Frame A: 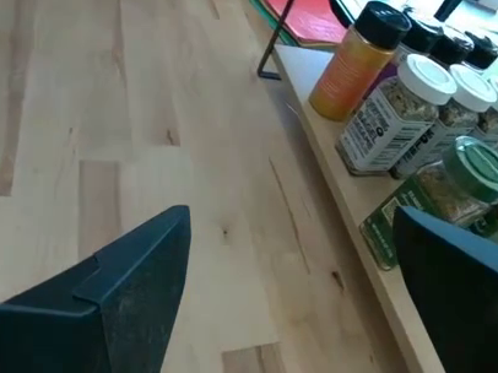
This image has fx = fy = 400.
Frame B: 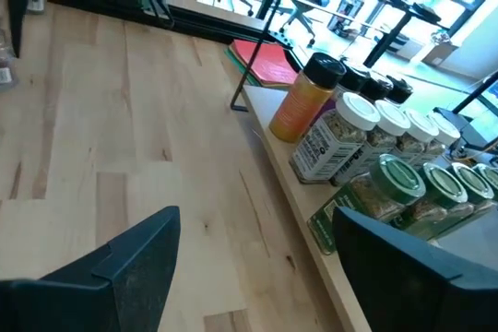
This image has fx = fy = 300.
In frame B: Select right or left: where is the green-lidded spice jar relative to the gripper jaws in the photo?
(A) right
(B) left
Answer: A
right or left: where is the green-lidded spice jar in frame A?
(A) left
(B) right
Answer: B
